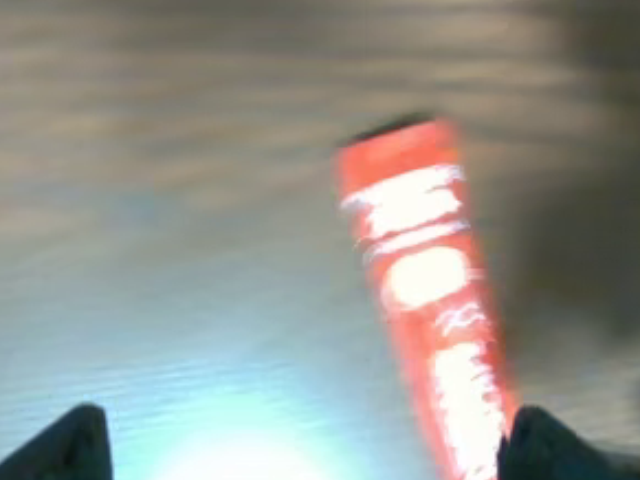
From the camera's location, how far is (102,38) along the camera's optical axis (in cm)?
23.1

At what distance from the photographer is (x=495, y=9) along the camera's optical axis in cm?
25.8

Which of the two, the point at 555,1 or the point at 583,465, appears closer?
the point at 583,465

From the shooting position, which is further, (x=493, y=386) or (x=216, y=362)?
(x=493, y=386)

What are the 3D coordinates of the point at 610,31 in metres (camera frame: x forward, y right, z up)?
(0.268, 0.110, 0.079)

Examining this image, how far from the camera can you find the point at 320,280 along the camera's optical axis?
0.250 m

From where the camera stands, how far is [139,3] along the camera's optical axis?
0.233 metres

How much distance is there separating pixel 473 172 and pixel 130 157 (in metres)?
0.121

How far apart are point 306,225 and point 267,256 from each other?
0.057ft

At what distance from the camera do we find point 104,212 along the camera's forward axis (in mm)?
235

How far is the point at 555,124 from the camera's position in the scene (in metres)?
0.265

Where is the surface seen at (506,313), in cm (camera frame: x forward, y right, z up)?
(26.5, 6.8, -2.6)

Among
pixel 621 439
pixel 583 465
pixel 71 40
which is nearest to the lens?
pixel 583 465

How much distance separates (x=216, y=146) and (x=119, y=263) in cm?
5.1

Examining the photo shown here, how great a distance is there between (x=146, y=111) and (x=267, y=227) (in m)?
0.057

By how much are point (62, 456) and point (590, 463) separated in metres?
0.059

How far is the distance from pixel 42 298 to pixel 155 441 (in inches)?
2.38

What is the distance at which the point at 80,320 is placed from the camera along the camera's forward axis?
0.235 m

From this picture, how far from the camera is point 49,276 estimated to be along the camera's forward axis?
9.15 inches

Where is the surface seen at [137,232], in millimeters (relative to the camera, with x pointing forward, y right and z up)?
(237, -61, 3)

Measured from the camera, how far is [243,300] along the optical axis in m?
0.245

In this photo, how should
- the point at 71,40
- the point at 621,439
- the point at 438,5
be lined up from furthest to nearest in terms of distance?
the point at 621,439 > the point at 438,5 > the point at 71,40
